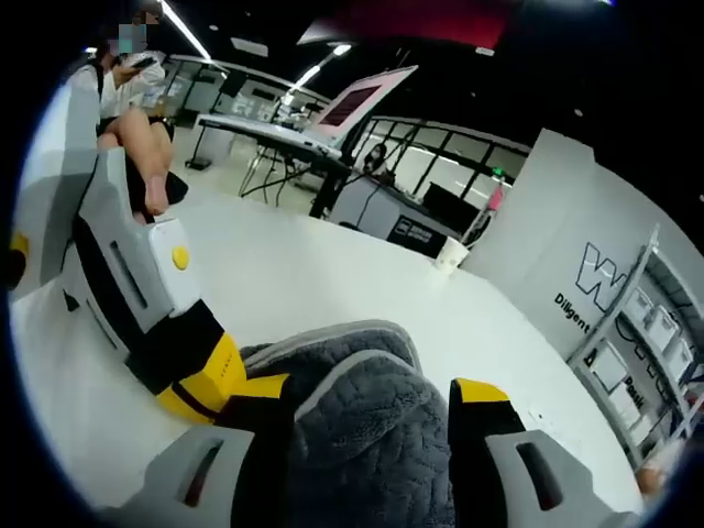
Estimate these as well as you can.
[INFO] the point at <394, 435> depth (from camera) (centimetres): 12
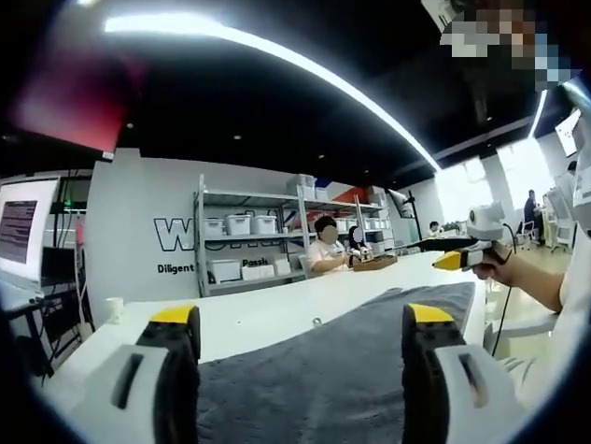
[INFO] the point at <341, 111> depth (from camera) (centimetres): 261
